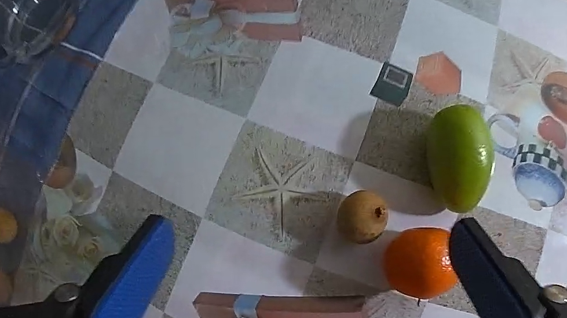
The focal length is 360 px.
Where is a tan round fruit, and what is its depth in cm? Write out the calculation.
Position in the image: (361, 211)
Endpoints: (362, 190), (362, 243)
Apparent size = 243 − 190 = 53 px
Actual size ≈ 2.6 cm
Depth = focal length × actual size / apparent size = 360 × 2.6 / 53 = 17.7 cm
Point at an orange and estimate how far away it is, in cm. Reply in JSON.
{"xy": [416, 259], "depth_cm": 14.2}
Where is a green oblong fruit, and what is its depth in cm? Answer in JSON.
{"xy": [461, 152], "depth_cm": 15.9}
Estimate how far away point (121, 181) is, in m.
0.188
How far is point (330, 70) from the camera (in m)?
0.207
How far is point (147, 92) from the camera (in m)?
0.205
